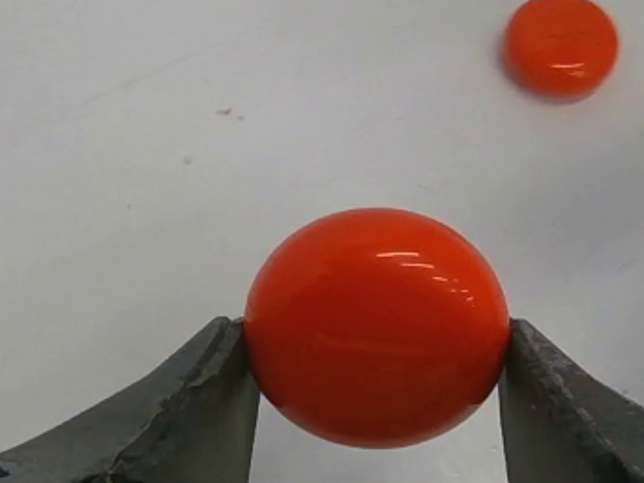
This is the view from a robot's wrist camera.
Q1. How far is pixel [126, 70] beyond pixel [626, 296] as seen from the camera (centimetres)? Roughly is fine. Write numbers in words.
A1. six centimetres

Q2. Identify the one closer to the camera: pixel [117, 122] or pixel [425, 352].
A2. pixel [425, 352]

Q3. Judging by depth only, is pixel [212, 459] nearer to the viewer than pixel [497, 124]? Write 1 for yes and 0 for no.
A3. 1

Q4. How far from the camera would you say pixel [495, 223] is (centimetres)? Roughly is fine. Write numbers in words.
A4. twenty-nine centimetres

